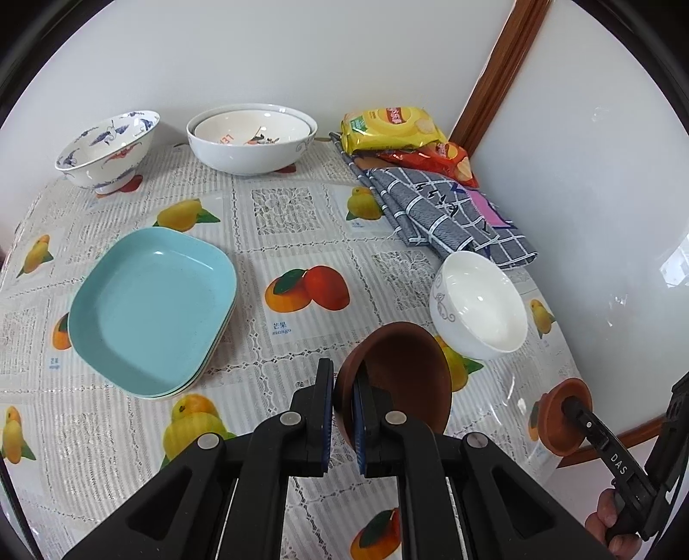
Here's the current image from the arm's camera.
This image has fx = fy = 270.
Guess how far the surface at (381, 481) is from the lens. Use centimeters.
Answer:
about 17.7 centimeters
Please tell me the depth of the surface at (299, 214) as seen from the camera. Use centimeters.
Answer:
about 31.6 centimeters
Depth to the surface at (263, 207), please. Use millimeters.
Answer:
about 300 millimeters
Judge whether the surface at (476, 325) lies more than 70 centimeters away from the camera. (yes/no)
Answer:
no
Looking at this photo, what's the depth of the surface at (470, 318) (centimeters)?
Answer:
about 29.6 centimeters
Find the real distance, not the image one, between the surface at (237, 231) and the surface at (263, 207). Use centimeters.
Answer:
about 4.9 centimeters
